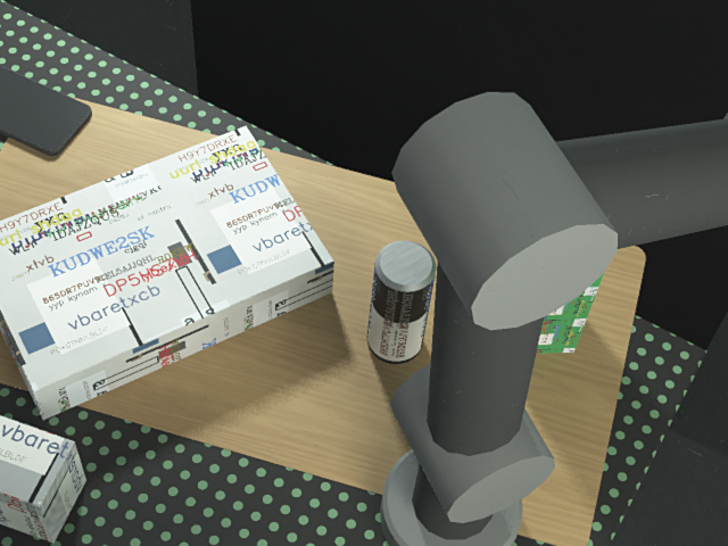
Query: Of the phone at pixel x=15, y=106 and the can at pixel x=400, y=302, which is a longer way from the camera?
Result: As for the phone at pixel x=15, y=106 and the can at pixel x=400, y=302, the farther away is the phone.
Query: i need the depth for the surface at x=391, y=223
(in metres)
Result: The range from the camera to the surface at x=391, y=223 is 1.29 meters.
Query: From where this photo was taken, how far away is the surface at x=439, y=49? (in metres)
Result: Relative to the camera, the surface at x=439, y=49 sits at a depth of 1.66 meters.
